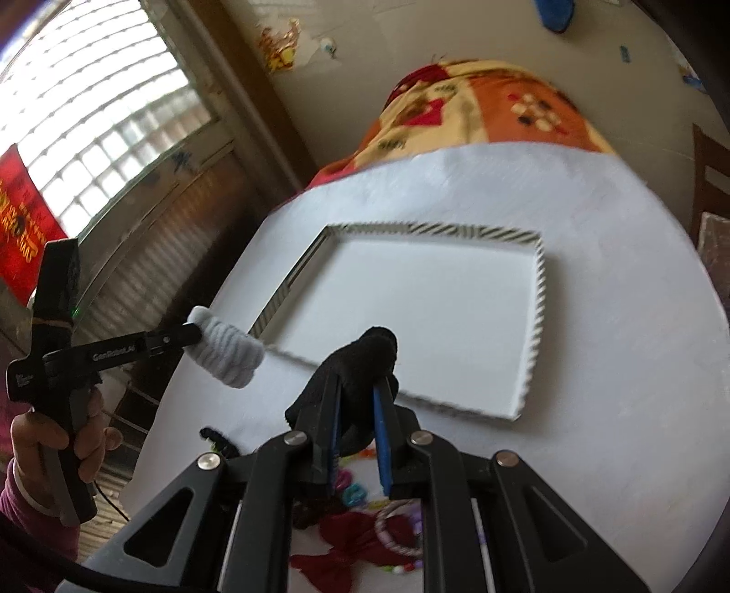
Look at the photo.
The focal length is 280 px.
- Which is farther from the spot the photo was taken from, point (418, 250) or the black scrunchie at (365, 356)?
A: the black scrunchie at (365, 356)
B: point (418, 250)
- B
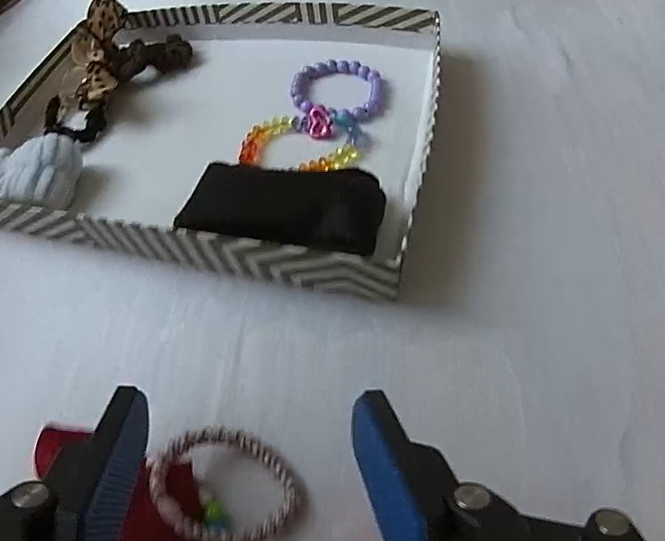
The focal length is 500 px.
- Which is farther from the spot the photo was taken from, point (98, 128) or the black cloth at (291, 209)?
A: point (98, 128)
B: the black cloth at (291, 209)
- A
